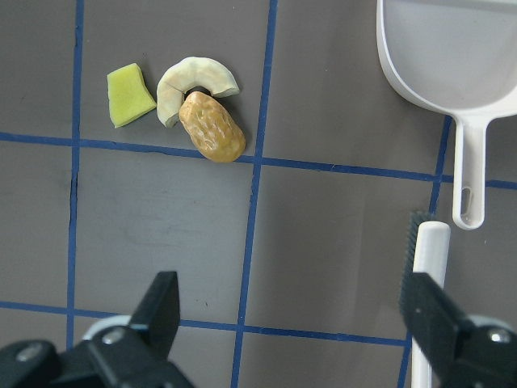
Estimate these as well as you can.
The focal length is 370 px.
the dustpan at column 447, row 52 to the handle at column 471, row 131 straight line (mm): 124
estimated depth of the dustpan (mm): 474
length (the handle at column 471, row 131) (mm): 126
